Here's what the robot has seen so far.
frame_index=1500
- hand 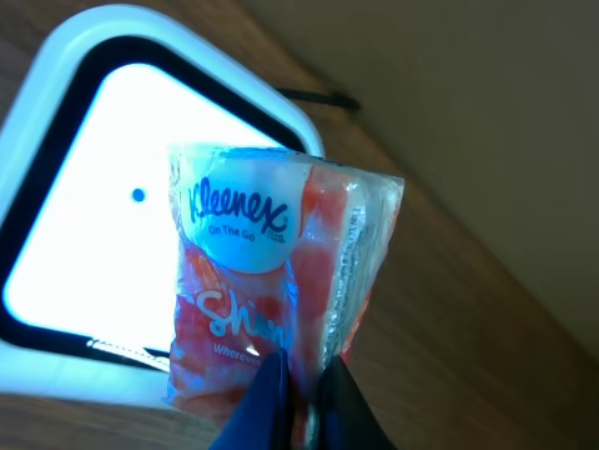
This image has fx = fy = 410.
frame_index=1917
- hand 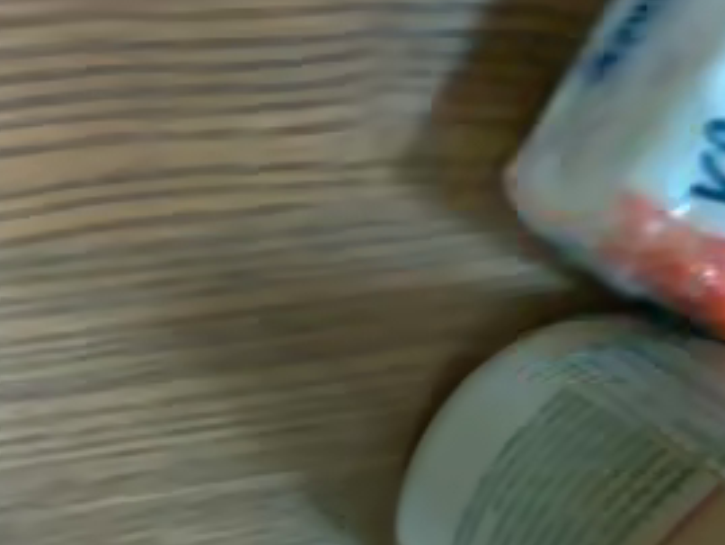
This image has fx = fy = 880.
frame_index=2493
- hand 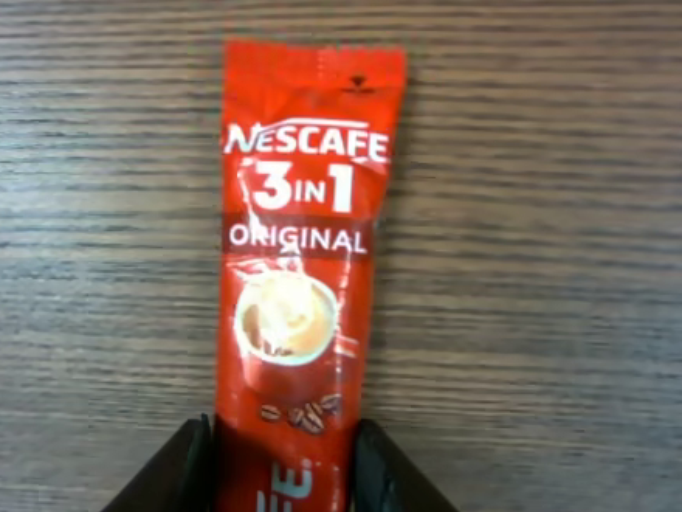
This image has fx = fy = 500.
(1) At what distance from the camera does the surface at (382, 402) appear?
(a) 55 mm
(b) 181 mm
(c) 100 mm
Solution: c
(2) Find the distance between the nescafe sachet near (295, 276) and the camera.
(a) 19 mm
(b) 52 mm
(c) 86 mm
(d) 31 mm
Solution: c
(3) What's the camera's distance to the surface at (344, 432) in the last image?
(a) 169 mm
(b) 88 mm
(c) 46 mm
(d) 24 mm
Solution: b
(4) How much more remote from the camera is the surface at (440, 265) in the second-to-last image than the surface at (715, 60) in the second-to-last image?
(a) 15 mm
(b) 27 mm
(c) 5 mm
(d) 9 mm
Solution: b
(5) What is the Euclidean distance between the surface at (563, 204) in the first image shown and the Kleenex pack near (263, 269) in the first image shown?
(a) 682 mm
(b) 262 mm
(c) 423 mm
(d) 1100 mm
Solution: b
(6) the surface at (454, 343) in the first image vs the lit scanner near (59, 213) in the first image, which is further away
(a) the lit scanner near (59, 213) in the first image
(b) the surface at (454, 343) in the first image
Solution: b
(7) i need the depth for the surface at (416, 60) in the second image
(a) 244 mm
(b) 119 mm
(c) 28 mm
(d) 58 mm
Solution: b
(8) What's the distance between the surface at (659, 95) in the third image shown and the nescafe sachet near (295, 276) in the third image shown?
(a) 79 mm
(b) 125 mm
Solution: a
